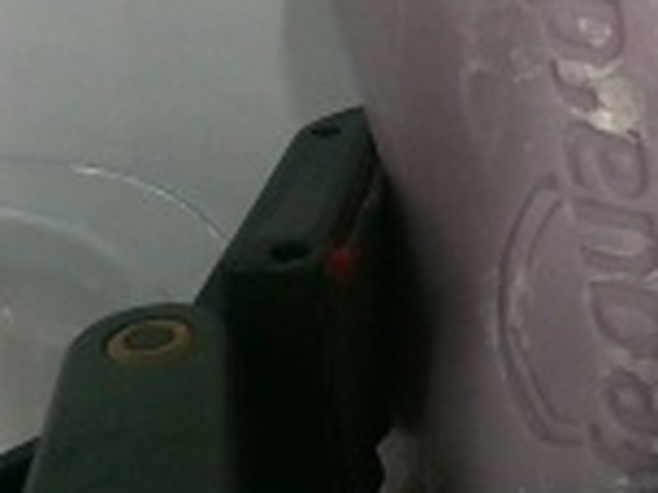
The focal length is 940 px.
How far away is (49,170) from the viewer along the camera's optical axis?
0.119m

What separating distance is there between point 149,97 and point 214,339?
51 millimetres

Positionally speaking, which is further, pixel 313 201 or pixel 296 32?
pixel 296 32

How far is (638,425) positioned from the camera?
70 mm

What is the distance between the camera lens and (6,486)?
2.87 inches

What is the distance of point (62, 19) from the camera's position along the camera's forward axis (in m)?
0.114

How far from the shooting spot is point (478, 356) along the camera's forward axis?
73mm

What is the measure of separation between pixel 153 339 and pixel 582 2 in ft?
0.131

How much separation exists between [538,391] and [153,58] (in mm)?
64

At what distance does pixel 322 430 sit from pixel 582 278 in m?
0.023

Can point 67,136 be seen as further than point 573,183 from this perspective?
Yes

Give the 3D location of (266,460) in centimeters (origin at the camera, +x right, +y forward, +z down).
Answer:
(-0.4, 7.7, 1.7)

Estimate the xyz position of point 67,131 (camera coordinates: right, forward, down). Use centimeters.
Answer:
(-3.0, 11.7, -1.4)

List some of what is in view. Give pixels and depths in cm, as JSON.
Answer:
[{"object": "pale lilac soap bar", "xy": [608, 218], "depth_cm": 6.8}]

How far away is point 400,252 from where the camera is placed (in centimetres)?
8.2

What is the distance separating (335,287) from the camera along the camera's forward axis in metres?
0.072

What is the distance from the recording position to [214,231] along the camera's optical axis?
0.117 meters
